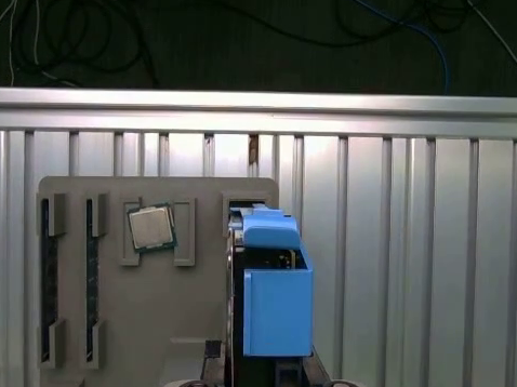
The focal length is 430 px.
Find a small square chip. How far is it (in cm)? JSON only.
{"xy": [150, 222], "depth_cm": 36.1}
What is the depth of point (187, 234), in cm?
36.6
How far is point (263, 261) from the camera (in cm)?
12.4
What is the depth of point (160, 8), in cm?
121.7
